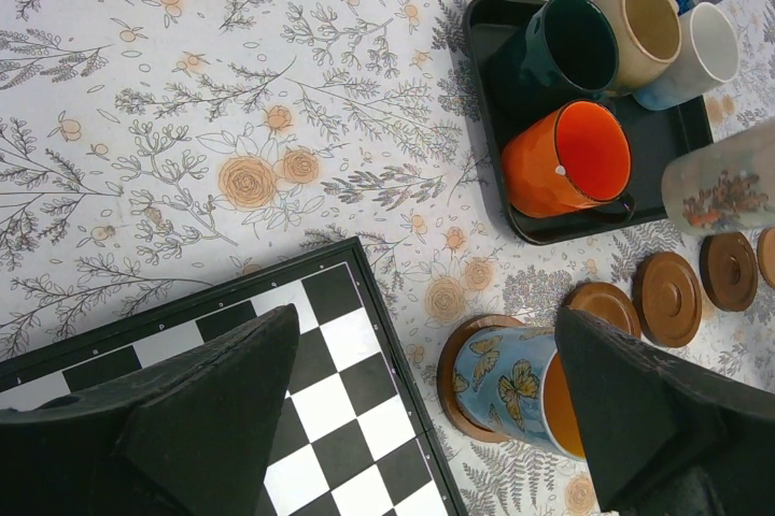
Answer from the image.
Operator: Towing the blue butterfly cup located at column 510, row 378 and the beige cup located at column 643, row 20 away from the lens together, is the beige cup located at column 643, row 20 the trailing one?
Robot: no
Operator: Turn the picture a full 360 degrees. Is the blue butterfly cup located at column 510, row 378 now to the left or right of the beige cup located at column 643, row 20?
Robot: left
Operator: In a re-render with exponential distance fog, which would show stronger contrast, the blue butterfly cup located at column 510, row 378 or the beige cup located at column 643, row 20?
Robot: the blue butterfly cup
